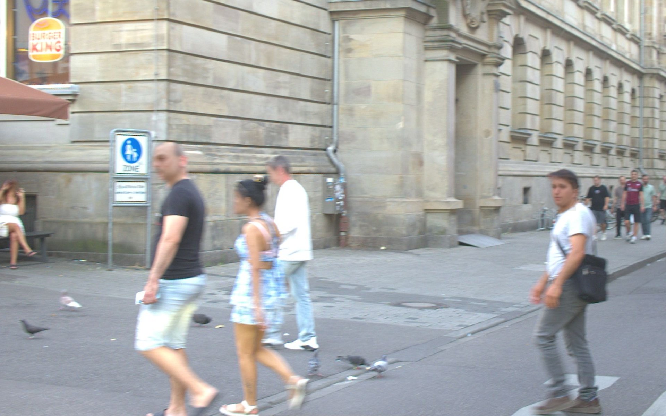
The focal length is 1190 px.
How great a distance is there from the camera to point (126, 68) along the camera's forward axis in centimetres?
1856

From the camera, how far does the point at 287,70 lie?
2177 cm

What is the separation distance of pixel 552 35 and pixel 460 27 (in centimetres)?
1292

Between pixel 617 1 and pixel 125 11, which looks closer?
pixel 125 11

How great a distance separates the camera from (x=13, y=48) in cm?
1997

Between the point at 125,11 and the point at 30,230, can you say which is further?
the point at 125,11

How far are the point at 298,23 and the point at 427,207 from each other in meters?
4.69

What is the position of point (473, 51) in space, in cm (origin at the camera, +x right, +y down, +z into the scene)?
(311, -330, 2591)

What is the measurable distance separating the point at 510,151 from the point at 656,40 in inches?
1138

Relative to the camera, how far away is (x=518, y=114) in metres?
33.0

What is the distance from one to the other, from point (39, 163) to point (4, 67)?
1.97 m

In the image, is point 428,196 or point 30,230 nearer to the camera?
point 30,230

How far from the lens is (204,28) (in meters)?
18.9

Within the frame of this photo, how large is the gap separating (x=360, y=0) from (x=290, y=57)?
264 centimetres

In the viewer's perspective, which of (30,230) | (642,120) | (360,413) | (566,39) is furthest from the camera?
(642,120)

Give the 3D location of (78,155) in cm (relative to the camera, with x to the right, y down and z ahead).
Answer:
(-400, -76, 1884)

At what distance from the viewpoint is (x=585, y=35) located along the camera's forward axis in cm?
4012

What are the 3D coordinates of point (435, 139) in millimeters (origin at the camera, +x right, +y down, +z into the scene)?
(2152, -1323, 24458)

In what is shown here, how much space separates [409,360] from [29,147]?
10377 millimetres

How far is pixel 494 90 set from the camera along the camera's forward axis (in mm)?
27427

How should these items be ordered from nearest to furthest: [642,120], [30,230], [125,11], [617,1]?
[30,230] < [125,11] < [617,1] < [642,120]

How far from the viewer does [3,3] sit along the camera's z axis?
19804 mm

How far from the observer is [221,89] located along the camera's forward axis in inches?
764
